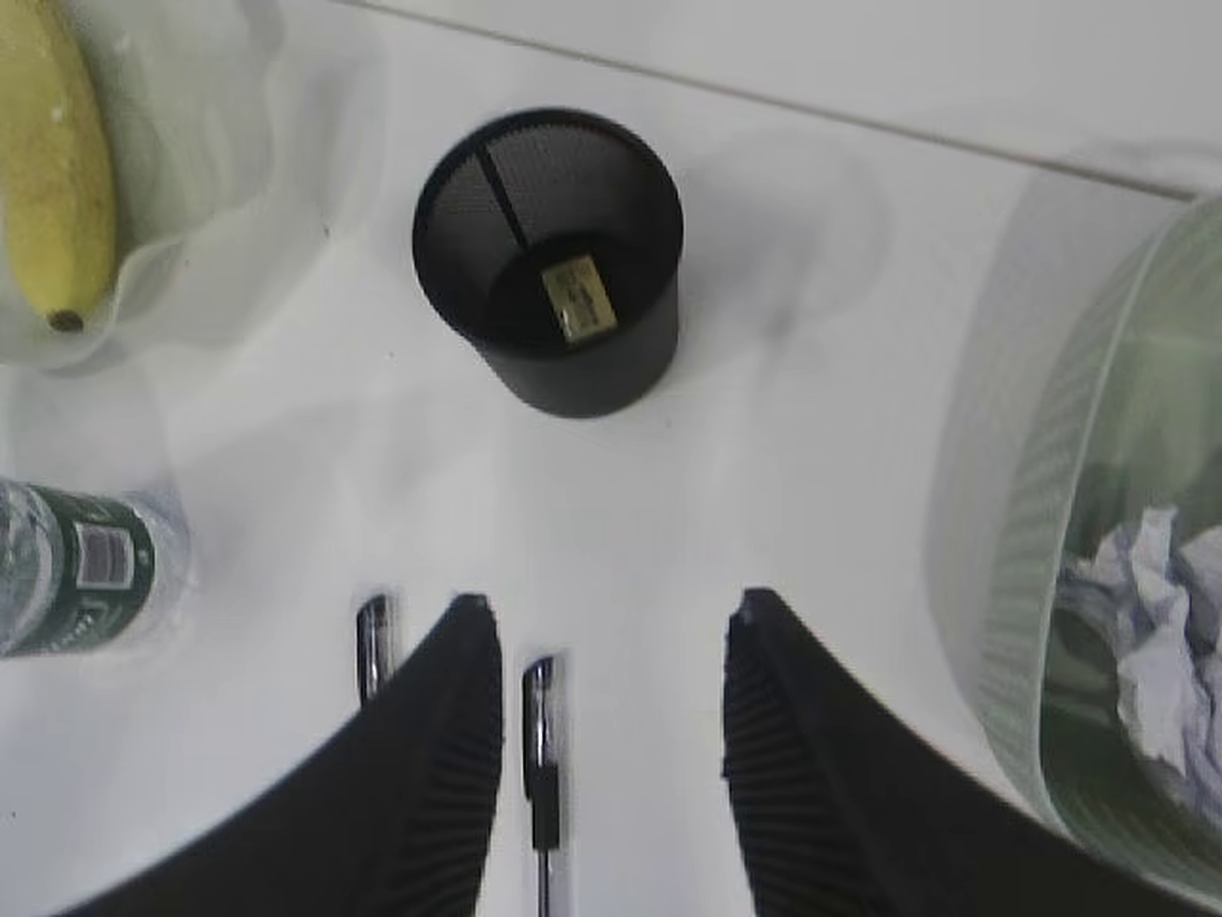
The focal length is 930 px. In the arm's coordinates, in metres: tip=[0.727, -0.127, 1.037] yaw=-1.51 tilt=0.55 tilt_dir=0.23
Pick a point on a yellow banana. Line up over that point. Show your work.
Yellow banana: pixel (58, 180)
Spot straight below the gripper: (661, 561)
Error right in the image ≈ -0.235 m
Error up in the image ≈ 0.151 m
Image right, in the arm's axes = (cos(yaw), sin(yaw)) = (cos(-1.51), sin(-1.51)) = (0.061, -0.998)
Image up, in the arm's axes = (-sin(yaw), cos(yaw)) = (0.998, 0.061)
Move = error right · image right + error up · image up = -0.235 · (0.061, -0.998) + 0.151 · (0.998, 0.061) = (0.136, 0.244) m
Target = tip + move = (0.727, -0.127) + (0.136, 0.244) = (0.863, 0.117) m
Distance to move = √(0.136² + 0.244²) = 0.279 m
Lined up already (within 0.02 m)? 0.279 ≥ 0.02, so no
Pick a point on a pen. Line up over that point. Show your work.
Pen: pixel (541, 768)
Spot straight below the gripper: (661, 561)
Error right in the image ≈ -0.045 m
Error up in the image ≈ -0.074 m
Image right, in the arm's axes = (cos(yaw), sin(yaw)) = (cos(-1.51), sin(-1.51)) = (0.061, -0.998)
Image up, in the arm's axes = (-sin(yaw), cos(yaw)) = (0.998, 0.061)
Move = error right · image right + error up · image up = -0.045 · (0.061, -0.998) + (-0.074) · (0.998, 0.061) = (-0.077, 0.040) m
Target = tip + move = (0.727, -0.127) + (-0.077, 0.040) = (0.650, -0.087) m
Distance to move = √((-0.077)² + 0.040²) = 0.087 m
Lined up already (within 0.02 m)? 0.087 ≥ 0.02, so no
